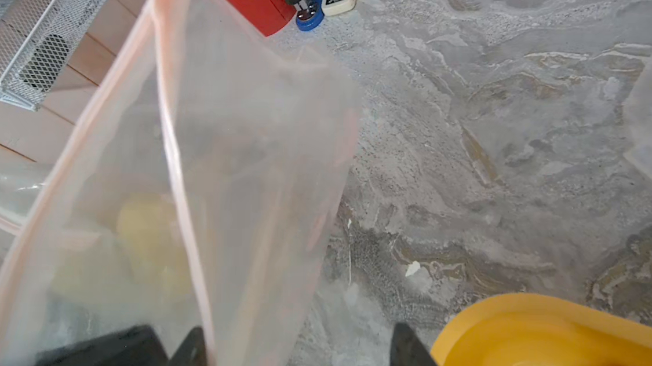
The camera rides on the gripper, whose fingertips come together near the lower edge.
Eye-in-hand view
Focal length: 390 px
In the image from the wrist camera, what shift lines the gripper up on the yellow tray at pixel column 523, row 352, in mm? -> right by 126 / down by 119
